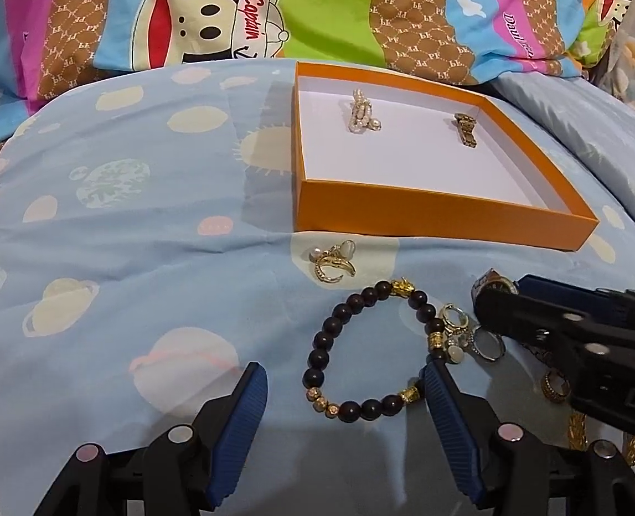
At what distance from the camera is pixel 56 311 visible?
0.413 feet

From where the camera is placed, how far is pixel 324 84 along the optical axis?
0.297 metres

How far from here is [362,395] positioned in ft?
0.406

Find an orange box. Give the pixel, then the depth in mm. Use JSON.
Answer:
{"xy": [432, 209], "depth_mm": 167}

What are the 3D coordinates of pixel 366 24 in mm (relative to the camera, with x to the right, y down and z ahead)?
(65, -349, 417)

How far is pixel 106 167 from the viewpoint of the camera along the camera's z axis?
197 mm

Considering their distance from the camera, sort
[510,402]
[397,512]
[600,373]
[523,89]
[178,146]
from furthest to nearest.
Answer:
[523,89], [178,146], [510,402], [397,512], [600,373]

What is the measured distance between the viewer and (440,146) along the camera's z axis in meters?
0.265

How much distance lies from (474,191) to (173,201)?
20.2cm

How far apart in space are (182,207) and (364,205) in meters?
0.099

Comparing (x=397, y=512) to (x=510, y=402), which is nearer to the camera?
(x=397, y=512)

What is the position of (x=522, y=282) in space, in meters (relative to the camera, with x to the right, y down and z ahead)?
(0.107, 0.012, 0.155)

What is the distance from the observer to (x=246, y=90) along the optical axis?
0.961 feet

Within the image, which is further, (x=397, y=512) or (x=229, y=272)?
(x=229, y=272)

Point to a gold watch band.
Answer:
[465,128]

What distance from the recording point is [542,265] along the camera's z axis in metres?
0.185

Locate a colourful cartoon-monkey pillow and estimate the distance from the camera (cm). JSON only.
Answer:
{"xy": [232, 1], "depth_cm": 35.9}

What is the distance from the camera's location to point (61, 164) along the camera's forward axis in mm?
196

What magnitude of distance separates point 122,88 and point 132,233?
9.51 inches

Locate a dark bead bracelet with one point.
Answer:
(372,350)

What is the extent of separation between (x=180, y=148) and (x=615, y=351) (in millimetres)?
257
